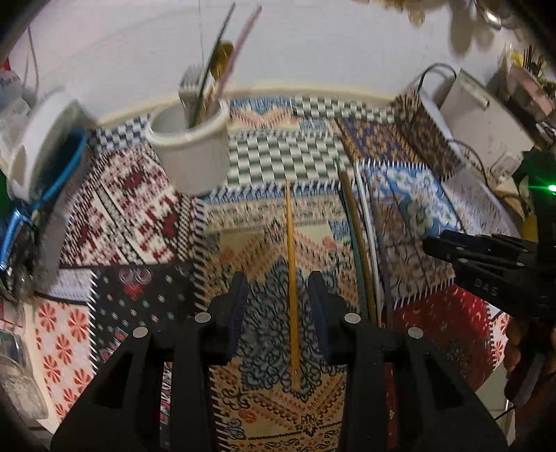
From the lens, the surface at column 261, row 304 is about 0.191 m away.
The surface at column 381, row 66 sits 0.304 m from the camera.
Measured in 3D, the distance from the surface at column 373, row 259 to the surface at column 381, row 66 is 0.379 m.
